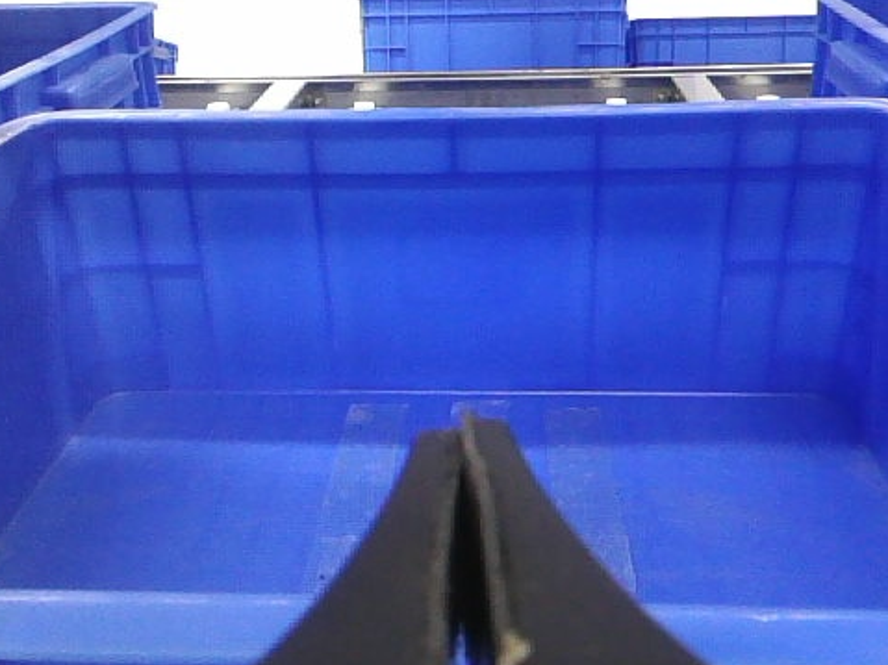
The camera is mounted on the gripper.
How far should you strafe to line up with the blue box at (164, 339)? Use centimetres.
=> Left by 15.0 centimetres.
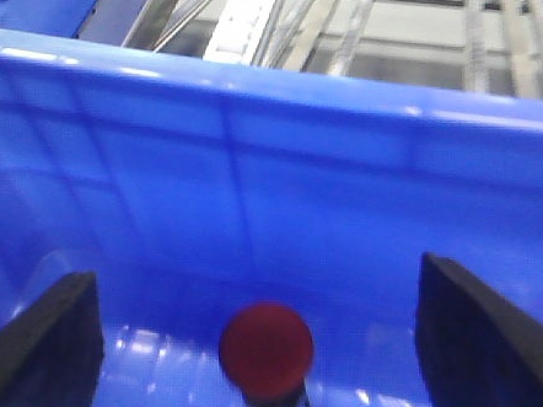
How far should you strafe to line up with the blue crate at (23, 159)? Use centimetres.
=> Left by 10.8 centimetres.
